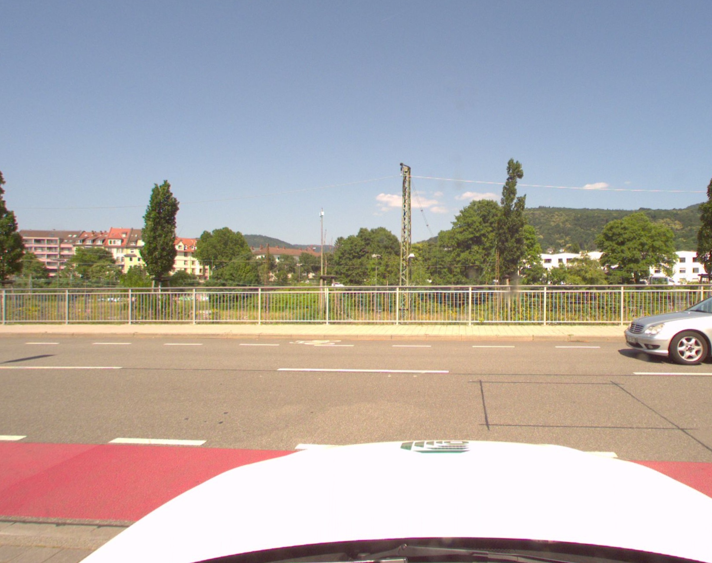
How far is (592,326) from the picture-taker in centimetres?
1216

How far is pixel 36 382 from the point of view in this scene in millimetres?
7652

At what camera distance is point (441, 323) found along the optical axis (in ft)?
47.4

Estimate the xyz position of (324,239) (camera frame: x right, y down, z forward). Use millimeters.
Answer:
(-1019, -1628, 16879)

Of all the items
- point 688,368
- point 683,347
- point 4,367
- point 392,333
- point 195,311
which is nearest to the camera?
point 688,368

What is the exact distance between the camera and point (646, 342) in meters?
7.91

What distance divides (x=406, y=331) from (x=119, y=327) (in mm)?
10030

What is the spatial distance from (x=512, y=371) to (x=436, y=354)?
2340mm

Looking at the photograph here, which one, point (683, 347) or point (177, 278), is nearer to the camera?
point (683, 347)

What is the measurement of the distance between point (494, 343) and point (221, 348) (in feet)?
22.3

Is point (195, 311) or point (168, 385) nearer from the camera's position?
point (168, 385)

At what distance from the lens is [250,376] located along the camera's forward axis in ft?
24.0

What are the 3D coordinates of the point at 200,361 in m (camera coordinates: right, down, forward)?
(-2.96, 1.57, 9.05)

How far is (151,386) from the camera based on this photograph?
6.94m

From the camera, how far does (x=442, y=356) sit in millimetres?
8536

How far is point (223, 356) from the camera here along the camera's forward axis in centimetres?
950

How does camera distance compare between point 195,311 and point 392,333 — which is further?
point 195,311

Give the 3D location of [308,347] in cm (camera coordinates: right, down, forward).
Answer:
(-104, 159, 1070)

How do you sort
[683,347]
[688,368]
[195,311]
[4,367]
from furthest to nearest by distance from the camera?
[195,311] > [4,367] > [683,347] > [688,368]

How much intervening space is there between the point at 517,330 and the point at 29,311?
20428 millimetres

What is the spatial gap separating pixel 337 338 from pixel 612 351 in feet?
24.0

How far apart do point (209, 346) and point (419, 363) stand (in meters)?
6.11

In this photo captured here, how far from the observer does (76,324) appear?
692 inches
